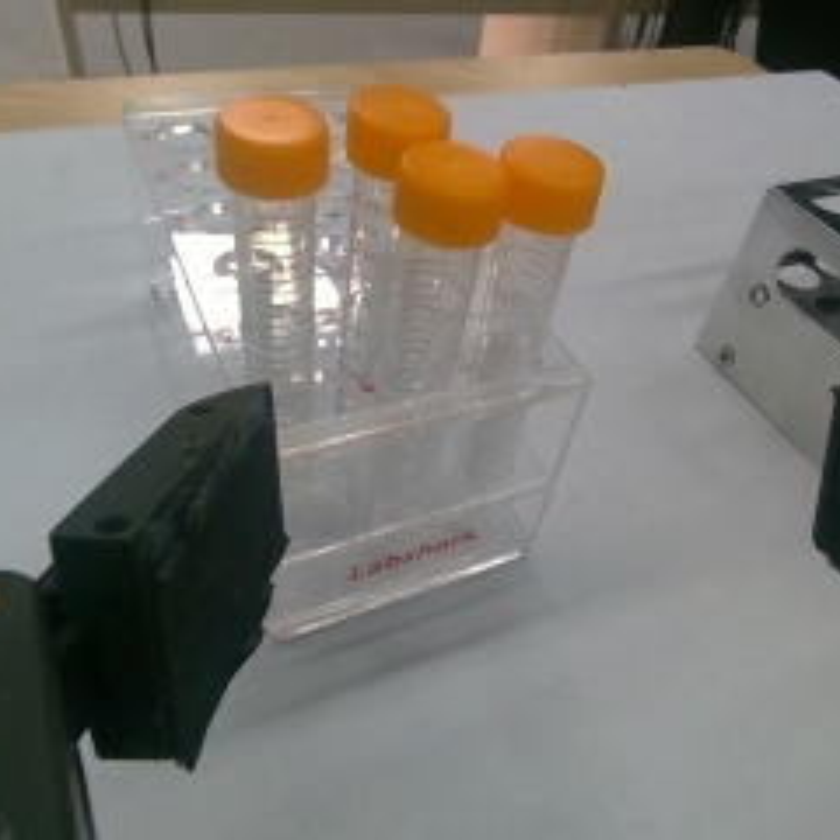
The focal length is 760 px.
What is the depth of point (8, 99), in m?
0.409
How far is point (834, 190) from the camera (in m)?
0.266
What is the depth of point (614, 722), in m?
0.193
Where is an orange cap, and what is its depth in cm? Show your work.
Pixel: (267, 127)
Opposite edges: (215, 148), (327, 148)
Apparent span = 327 - 215 = 112 px
Physical span ≈ 2.0 cm
Distance = focal length * physical span / apparent span = 760 * 2.0 / 112 = 13.6 cm
